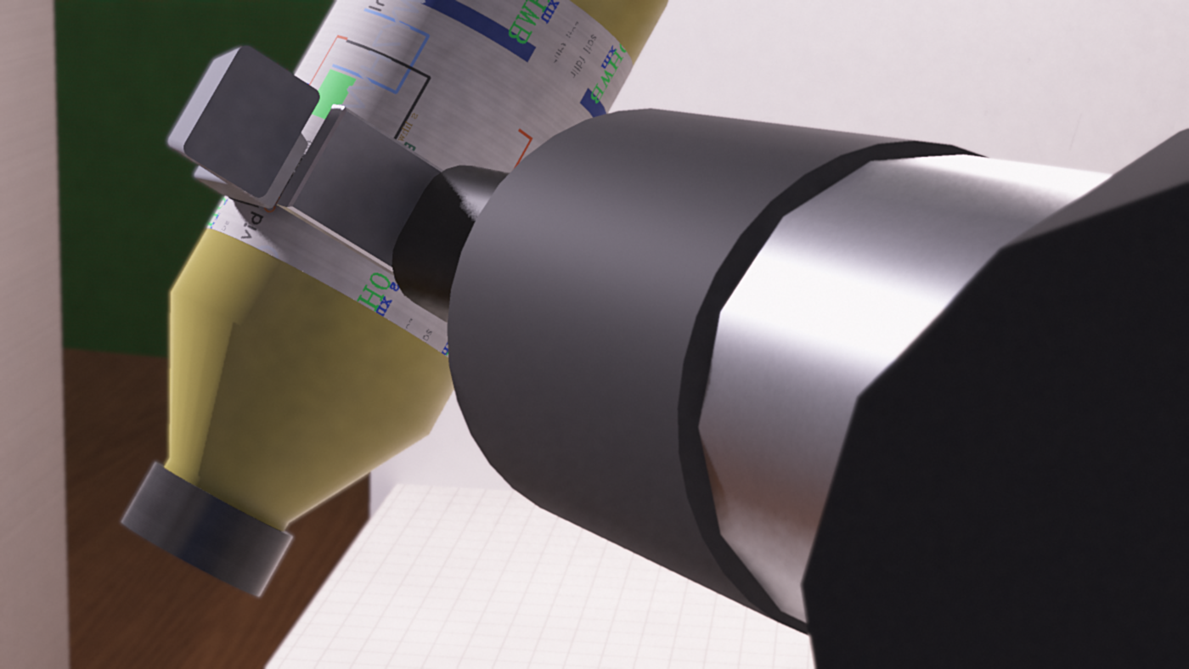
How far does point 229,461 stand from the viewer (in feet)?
1.370

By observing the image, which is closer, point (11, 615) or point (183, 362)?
point (183, 362)

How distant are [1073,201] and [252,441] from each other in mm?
236

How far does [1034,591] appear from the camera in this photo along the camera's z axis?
0.189 meters

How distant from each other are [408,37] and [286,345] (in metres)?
0.061

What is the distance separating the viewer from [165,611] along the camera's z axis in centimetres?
280.7

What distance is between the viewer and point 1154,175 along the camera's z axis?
0.657ft

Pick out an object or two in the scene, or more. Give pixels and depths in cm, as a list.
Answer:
- bottle (322,321): 40.9 cm

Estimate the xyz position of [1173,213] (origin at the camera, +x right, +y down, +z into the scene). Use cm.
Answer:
(4.6, -1.0, 17.8)

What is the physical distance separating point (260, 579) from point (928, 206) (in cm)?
20.9

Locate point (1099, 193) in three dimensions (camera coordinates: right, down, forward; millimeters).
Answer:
(46, -13, 205)

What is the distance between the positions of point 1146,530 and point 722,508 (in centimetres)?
9.0

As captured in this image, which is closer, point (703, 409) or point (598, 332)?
point (703, 409)

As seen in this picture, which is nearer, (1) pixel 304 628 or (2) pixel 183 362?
(2) pixel 183 362

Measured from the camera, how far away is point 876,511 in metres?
0.193

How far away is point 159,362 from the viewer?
4.075 metres

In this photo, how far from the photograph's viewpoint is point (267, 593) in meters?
2.885

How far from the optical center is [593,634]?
0.833 meters
